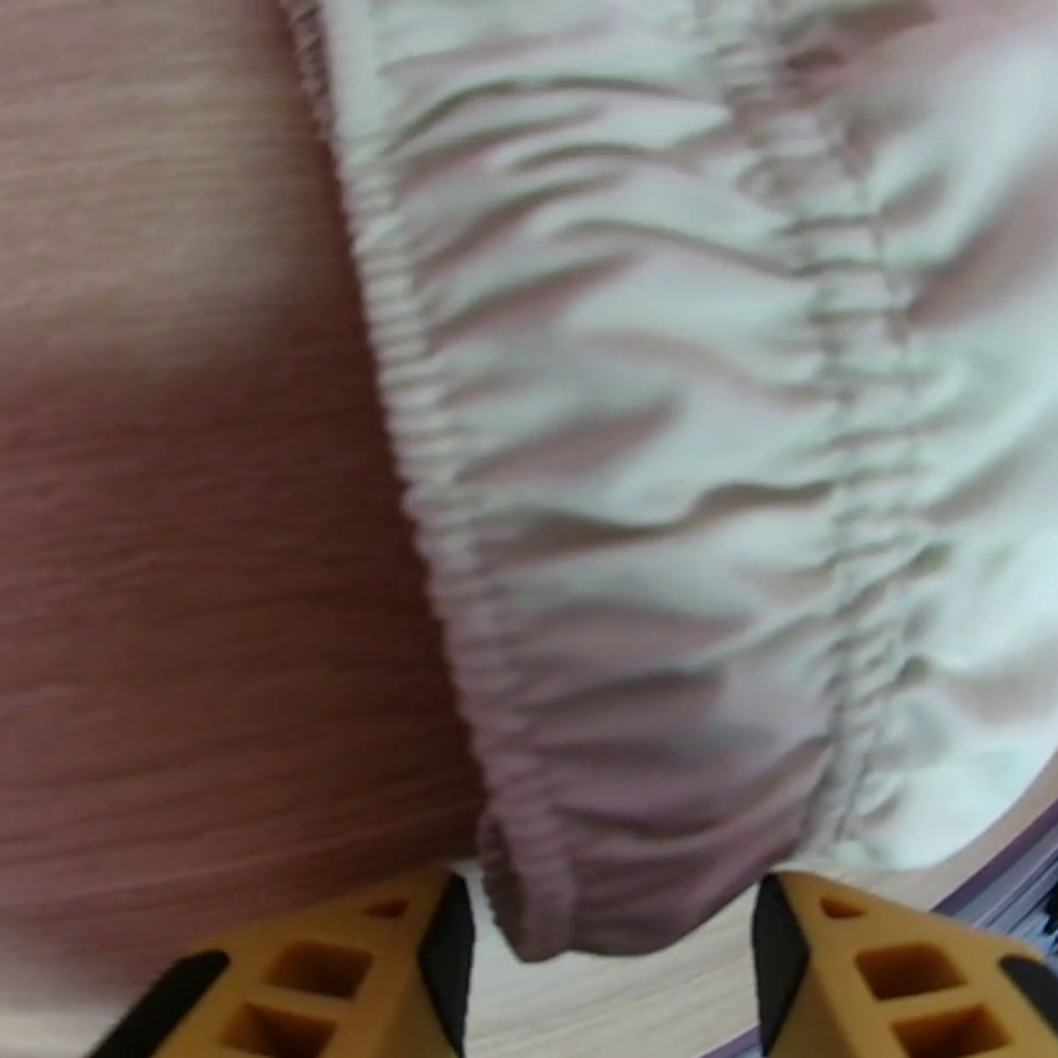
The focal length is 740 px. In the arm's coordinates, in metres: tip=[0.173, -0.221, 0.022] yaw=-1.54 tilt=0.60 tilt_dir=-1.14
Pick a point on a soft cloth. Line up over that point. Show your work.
Soft cloth: pixel (808, 333)
Where the gripper would land: (621, 902)
Error right in the picture ≈ 0.020 m
Error up in the picture ≈ 0.072 m
Picture right, in the arm's axes = (cos(yaw), sin(yaw)) = (cos(-1.54), sin(-1.54)) = (0.031, -1.000)
Picture up, in the arm's axes = (-sin(yaw), cos(yaw)) = (1.000, 0.031)
Move = error right × picture right + error up × picture up = 0.020 × (0.031, -1.000) + 0.072 × (1.000, 0.031) = (0.073, -0.018) m
Target = tip + move = (0.173, -0.221) + (0.073, -0.018) = (0.246, -0.239) m
Distance to move = √(0.073² + (-0.018)²) = 0.075 m
Lined up before moving (within 0.02 m)? 0.075 ≥ 0.02, so no
